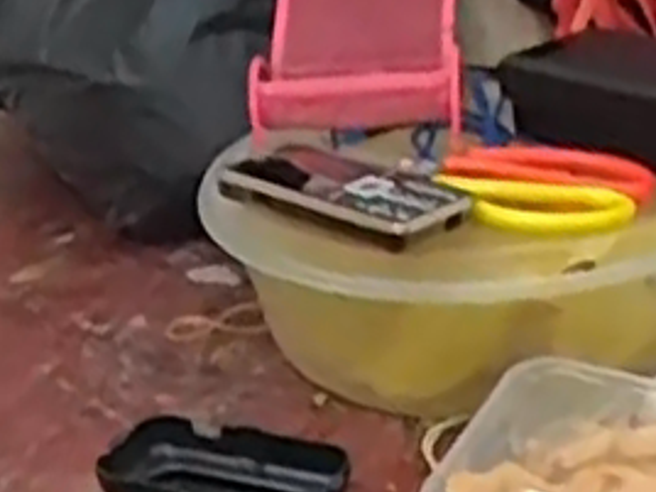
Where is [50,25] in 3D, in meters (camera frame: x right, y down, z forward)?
(-0.175, -0.139, 0.879)

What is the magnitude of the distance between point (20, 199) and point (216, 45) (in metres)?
0.217

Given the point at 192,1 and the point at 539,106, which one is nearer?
the point at 539,106

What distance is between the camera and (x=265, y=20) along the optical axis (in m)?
0.853

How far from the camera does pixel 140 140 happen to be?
828 millimetres

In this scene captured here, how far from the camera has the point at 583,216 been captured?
24.77 inches

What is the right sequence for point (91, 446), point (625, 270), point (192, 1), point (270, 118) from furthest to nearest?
point (192, 1) → point (270, 118) → point (91, 446) → point (625, 270)

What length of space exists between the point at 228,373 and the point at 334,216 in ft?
0.454

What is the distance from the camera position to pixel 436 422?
2.214 feet

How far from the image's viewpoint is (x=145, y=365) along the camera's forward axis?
0.745 meters

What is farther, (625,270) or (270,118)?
(270,118)

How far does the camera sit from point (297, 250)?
0.648 metres

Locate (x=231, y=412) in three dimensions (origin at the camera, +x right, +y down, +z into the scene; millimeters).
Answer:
(-48, 83, 695)

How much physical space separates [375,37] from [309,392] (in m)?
0.247

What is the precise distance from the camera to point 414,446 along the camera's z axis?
2.124ft

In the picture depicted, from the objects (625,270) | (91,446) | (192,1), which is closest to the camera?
(625,270)

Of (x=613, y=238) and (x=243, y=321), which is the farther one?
(x=243, y=321)

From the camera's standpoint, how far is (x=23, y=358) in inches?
29.58

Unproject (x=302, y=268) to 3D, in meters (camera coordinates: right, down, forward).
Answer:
(-0.012, 0.010, 0.646)

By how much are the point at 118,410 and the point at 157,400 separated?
2.0 centimetres

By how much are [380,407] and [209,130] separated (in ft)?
0.801

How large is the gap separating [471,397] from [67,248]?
1.083ft

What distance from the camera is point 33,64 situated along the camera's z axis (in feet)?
2.850
